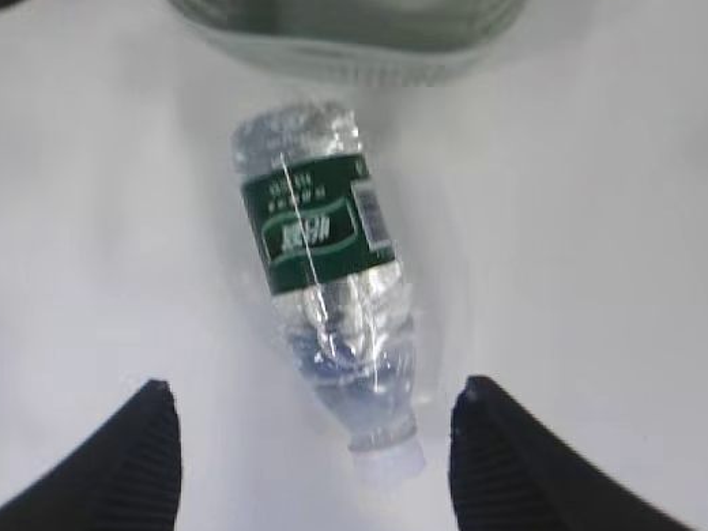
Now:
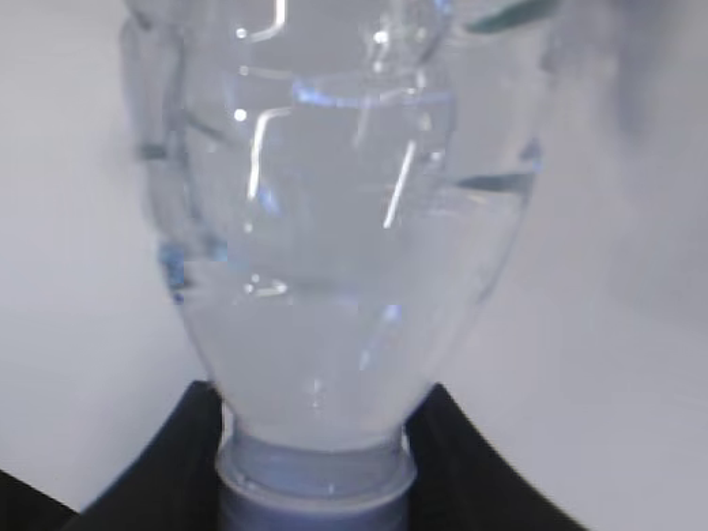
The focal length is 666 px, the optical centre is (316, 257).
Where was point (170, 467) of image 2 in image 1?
on the gripper
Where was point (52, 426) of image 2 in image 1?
out of view
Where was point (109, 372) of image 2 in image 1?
out of view
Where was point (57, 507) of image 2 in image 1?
out of view
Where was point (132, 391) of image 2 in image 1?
out of view
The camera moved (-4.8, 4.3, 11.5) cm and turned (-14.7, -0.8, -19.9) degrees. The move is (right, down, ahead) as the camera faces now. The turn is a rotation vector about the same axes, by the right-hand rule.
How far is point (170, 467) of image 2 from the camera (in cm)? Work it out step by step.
Match in image 1: it moves with the camera, so can't triangulate
Depth ≈ 8.6 cm
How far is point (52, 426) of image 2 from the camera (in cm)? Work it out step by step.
Match in image 1: out of view, so can't triangulate
Depth ≈ 28.1 cm
